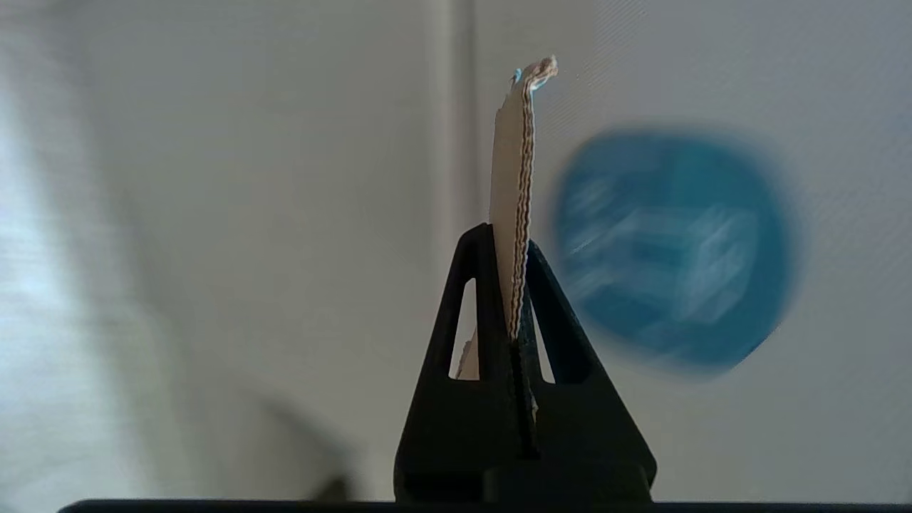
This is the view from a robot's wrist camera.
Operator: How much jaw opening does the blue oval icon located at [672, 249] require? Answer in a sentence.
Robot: The blue oval icon located at [672, 249] has a width of 9 cm.
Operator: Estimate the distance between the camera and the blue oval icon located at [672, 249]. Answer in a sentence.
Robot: The z-distance from the camera to the blue oval icon located at [672, 249] is 18 cm.
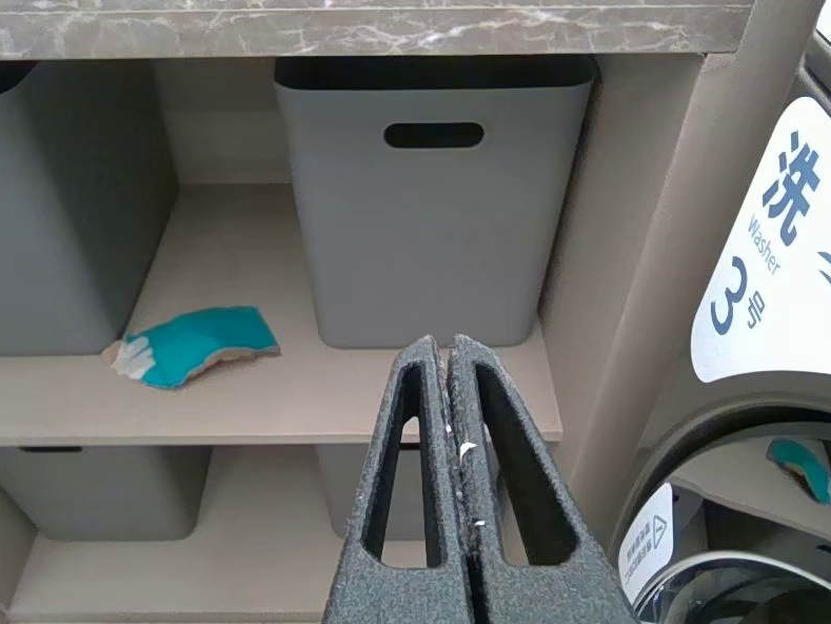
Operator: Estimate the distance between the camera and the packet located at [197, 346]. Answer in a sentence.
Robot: The z-distance from the camera to the packet located at [197, 346] is 73 cm.
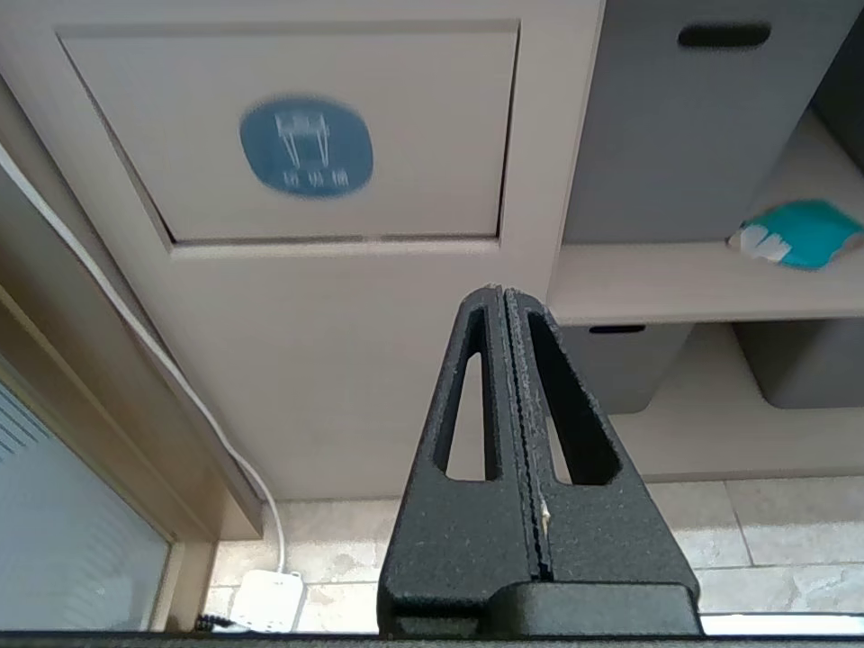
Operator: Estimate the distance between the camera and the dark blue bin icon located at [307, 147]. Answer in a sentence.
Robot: The z-distance from the camera to the dark blue bin icon located at [307, 147] is 46 cm.
